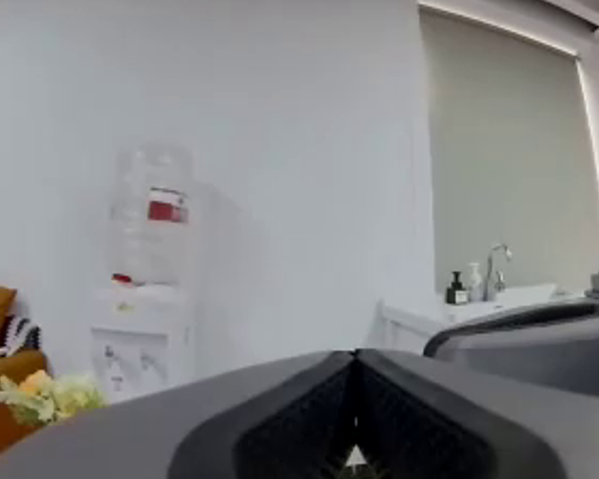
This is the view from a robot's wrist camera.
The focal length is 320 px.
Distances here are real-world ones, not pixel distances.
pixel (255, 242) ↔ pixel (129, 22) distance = 1.31 m
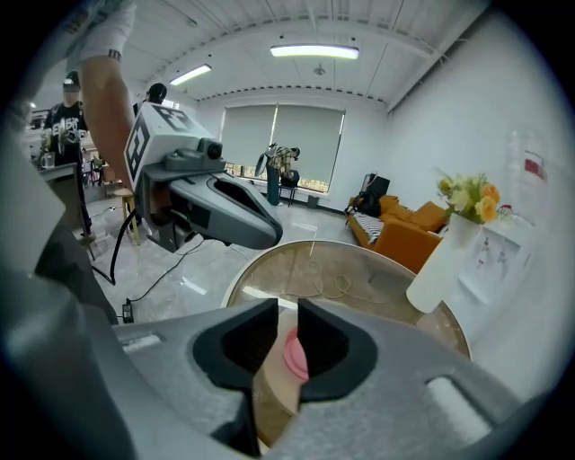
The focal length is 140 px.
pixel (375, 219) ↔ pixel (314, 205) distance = 2.14 m
